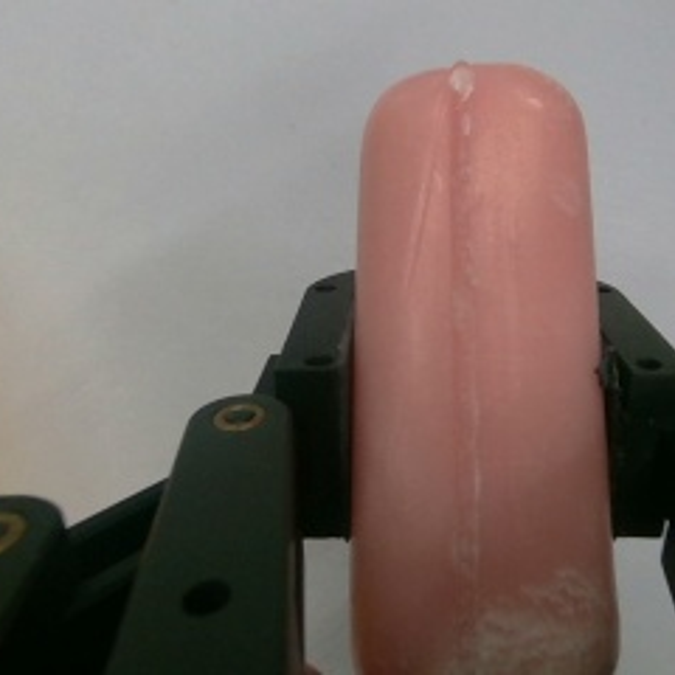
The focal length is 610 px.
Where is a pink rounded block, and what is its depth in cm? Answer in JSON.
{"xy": [482, 555], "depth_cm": 7.4}
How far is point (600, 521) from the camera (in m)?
0.078
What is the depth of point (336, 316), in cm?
9.6
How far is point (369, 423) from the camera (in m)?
0.083
